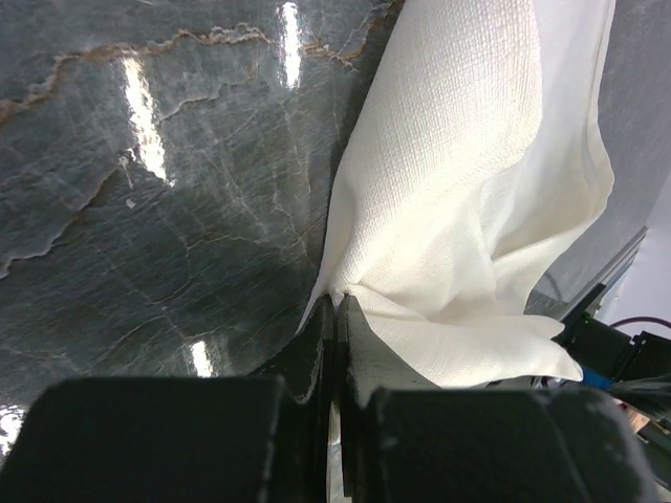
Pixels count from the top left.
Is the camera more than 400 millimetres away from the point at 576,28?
No
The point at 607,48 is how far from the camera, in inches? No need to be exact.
10 inches
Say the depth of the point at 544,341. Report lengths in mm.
250 millimetres
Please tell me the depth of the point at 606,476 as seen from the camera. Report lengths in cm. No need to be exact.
3 centimetres
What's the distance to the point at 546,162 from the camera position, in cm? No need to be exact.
25 centimetres
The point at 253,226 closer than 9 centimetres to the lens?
No
